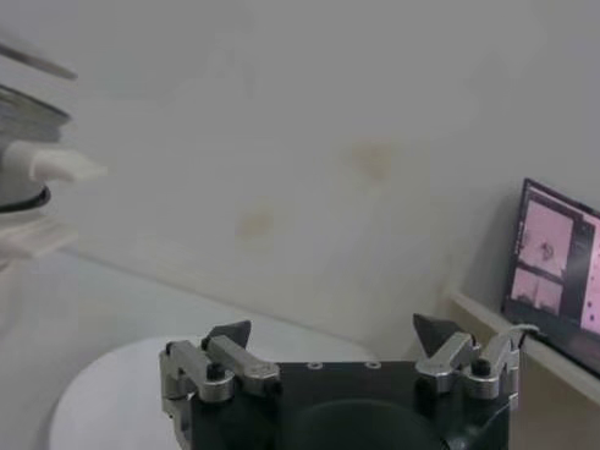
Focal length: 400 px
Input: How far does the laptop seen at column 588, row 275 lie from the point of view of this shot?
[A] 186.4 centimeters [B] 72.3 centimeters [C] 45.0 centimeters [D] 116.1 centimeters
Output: B
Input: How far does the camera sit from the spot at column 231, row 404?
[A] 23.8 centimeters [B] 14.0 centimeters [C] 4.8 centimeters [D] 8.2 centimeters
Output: B
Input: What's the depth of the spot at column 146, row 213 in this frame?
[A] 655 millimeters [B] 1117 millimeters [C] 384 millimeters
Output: A
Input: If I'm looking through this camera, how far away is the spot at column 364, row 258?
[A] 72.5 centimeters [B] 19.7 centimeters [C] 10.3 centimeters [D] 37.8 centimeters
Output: A
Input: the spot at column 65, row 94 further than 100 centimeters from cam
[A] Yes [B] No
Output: B
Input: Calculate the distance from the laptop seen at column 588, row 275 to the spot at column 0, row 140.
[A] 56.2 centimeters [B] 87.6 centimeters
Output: B
